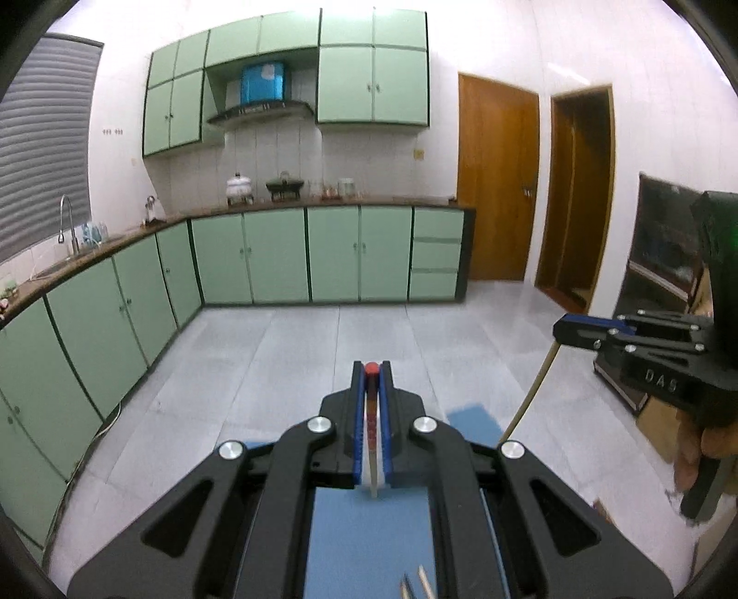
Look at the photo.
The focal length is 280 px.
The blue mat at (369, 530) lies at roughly thirty-three centimetres from the camera.
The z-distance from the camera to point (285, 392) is one hundred thirty-one centimetres.
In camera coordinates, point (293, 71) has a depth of one hundred seventy-eight centimetres.
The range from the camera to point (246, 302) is two hundred twelve centimetres.
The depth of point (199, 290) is two hundred three centimetres.
